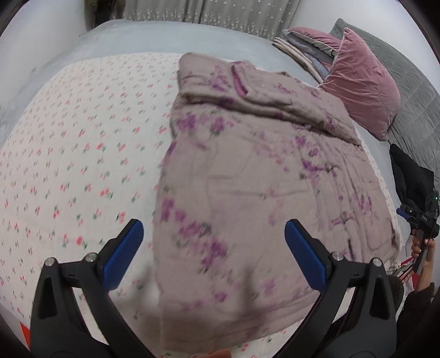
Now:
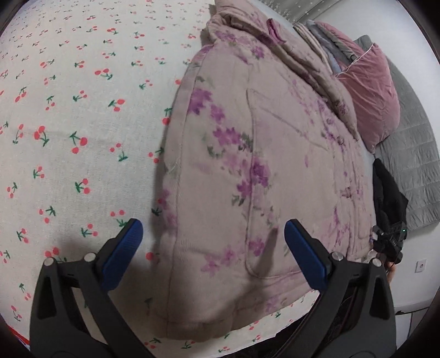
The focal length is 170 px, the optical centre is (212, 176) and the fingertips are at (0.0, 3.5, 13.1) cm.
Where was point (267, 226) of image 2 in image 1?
[228, 283]
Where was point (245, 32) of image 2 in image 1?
[205, 105]
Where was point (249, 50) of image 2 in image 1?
[207, 131]
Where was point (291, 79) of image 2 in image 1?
[257, 135]
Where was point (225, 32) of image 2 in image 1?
[185, 118]
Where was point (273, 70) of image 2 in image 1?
[234, 139]
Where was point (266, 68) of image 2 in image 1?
[225, 143]
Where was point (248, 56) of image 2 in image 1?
[206, 141]
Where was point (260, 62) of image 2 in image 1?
[220, 138]
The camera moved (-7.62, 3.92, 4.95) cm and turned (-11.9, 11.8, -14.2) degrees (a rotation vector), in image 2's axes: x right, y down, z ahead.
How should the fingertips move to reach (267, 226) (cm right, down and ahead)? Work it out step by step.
Match in image 1: (228, 283)
Lens distortion: large, but it mostly cancels out here
Corrected for the turn = (228, 283) rotated by (11.9, -11.8, 14.2) degrees = (173, 237)
Parallax in x = 173 - 267 = -94 px
Pixels from centre = 173 - 212 = -39 px
Depth = (focal length * move right - pixels from centre * move ahead) / parallax = (170 * (-7.62) - (-39) * 4.95) / (-94) = (-1295.4 - (-193.05)) / (-94) = -1102.35 / (-94) = 11.7 cm
Right of the camera ~ 4.1 cm
Down from the camera ~ 3.7 cm
Offset = (right, down, depth) - fingertips = (4.1, 3.7, 11.7) - (0.0, 3.5, 13.1) = (4.1, 0.2, -1.4) cm
Between the fingers? maybe
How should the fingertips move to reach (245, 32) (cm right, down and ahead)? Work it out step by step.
Match in image 1: (205, 105)
Lens distortion: too large to triangulate
Estimated depth ~ 18.3 cm
Right of the camera ~ 4.9 cm
Down from the camera ~ -21.4 cm
Offset = (right, down, depth) - fingertips = (4.9, -21.4, 18.3) - (0.0, 3.5, 13.1) = (4.9, -24.9, 5.2) cm
Between the fingers? no
